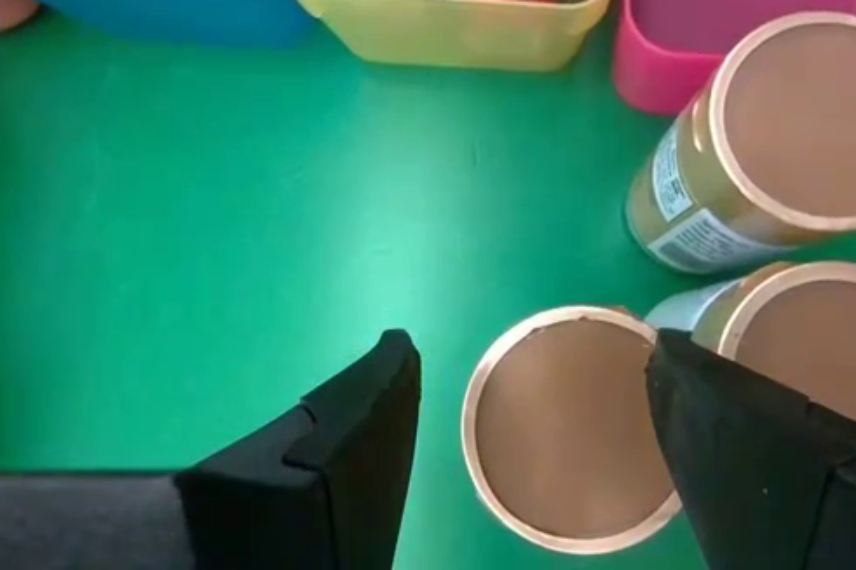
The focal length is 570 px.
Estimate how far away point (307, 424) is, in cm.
6.8
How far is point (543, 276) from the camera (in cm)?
25.7
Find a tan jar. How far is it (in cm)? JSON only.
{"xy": [797, 154], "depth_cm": 14.8}
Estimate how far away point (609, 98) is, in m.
0.265
